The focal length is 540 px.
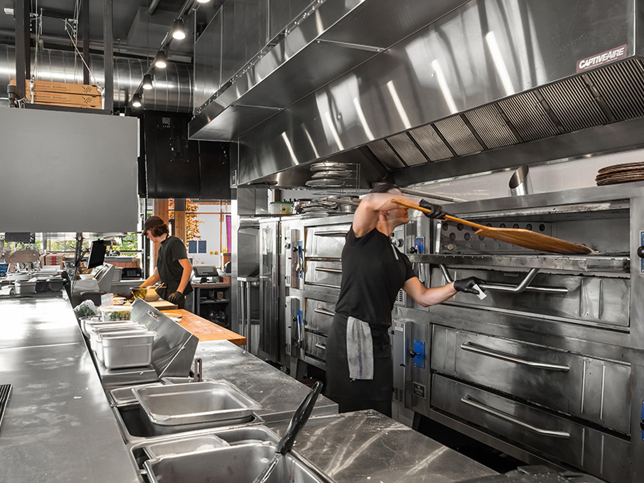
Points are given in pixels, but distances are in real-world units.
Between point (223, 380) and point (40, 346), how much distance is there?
34.9 inches

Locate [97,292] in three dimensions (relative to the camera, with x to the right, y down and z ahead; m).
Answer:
(-1.95, 0.44, 4.80)

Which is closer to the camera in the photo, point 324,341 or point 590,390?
point 590,390

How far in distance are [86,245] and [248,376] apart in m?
11.4

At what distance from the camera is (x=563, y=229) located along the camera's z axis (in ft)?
10.6

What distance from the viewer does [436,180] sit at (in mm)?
4385

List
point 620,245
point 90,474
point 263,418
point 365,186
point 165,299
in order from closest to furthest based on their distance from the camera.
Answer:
point 90,474 < point 263,418 < point 620,245 < point 365,186 < point 165,299

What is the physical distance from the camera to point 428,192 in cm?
442

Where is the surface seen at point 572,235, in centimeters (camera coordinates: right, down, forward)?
(148, -3, 317)

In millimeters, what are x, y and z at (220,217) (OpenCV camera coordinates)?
(-3093, -724, 16690)

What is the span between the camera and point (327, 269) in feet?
16.3

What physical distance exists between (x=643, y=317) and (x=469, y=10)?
181cm

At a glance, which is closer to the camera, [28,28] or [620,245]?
[620,245]

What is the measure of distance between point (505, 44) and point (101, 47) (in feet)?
19.1

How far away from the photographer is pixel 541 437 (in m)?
2.66

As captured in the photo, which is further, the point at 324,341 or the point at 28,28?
the point at 324,341

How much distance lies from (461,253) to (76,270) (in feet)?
12.5

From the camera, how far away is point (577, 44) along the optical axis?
2290mm

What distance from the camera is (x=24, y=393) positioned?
1592mm

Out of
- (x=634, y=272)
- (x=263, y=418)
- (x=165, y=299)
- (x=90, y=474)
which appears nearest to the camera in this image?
(x=90, y=474)

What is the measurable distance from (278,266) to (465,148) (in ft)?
9.27

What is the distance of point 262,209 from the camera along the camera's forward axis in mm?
7131

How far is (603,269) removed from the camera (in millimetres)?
2275
